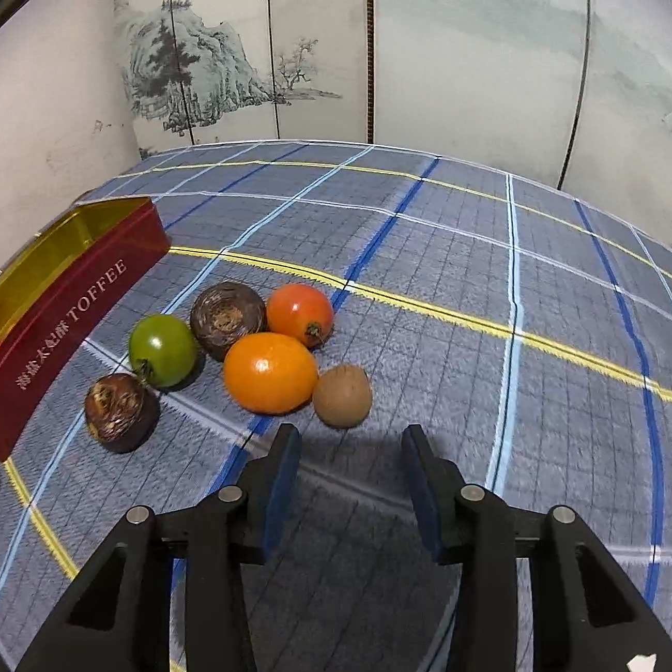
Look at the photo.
Input: If the photo were rotated 180 degrees, which side of the red tomato at pixel (299, 314) would the green tomato at pixel (162, 350) be on, left or right?
Output: Right
Input: Which side of the green tomato at pixel (162, 350), right or left from the camera's view, is farther from the orange fruit at pixel (270, 372) for a hand to reach in?
Output: Left
